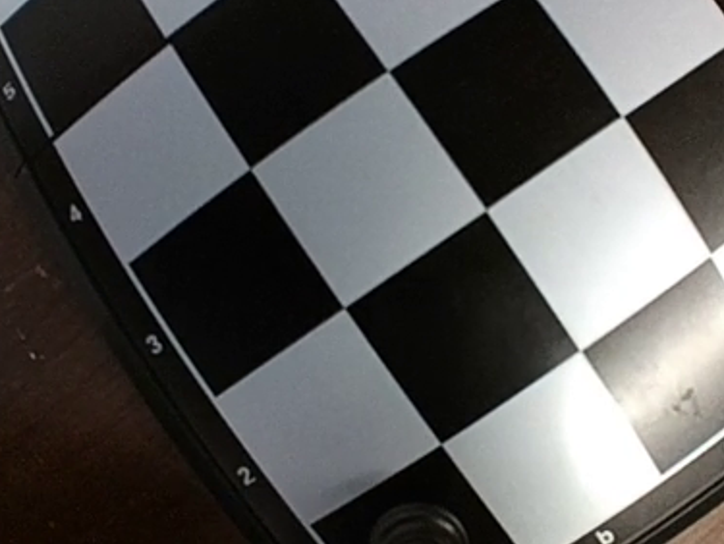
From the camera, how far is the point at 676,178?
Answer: The camera is 11.1 cm from the point at 676,178.
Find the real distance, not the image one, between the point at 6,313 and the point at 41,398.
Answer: Around 2.2 cm, point to point.
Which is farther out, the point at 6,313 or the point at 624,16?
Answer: The point at 6,313 is more distant.
